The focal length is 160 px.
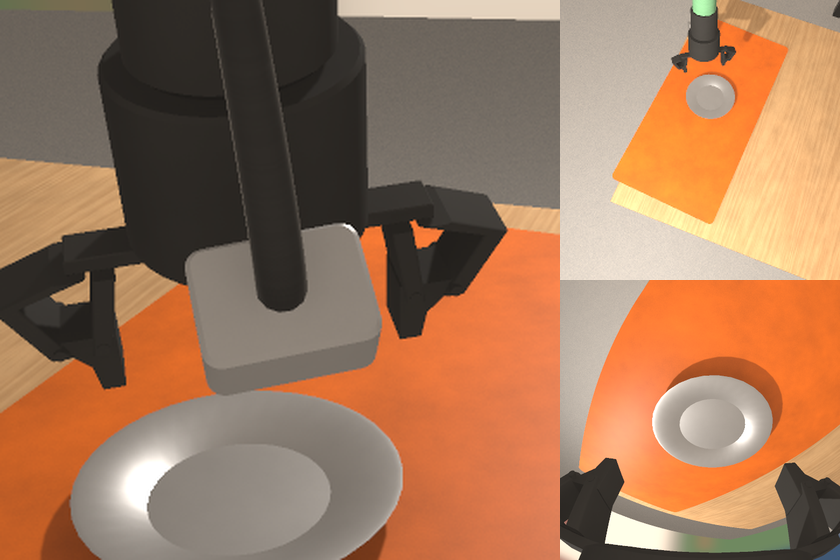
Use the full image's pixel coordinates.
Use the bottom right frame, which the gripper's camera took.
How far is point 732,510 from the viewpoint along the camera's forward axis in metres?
0.417

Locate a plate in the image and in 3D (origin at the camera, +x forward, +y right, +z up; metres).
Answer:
(712,421), at (0.197, 0.015, -0.002)

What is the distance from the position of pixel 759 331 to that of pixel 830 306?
93 mm

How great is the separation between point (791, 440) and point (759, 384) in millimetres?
115

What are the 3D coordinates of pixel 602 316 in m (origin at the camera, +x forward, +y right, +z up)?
(0.718, -0.604, 0.644)

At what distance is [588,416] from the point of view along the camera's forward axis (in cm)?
20.8

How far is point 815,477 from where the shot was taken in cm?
30.0

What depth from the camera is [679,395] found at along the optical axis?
16.7cm

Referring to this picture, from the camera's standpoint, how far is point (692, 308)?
0.120 m

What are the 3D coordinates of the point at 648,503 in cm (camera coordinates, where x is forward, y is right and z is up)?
(40.9, -15.0, -24.3)

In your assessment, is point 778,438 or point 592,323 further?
point 592,323

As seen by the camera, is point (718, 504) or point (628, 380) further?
point (718, 504)

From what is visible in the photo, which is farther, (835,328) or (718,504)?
(718,504)

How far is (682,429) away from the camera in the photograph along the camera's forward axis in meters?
0.208

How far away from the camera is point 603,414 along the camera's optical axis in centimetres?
20.5

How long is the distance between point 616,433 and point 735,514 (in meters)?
0.427

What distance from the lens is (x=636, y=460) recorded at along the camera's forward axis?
0.269 m

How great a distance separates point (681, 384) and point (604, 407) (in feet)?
0.401
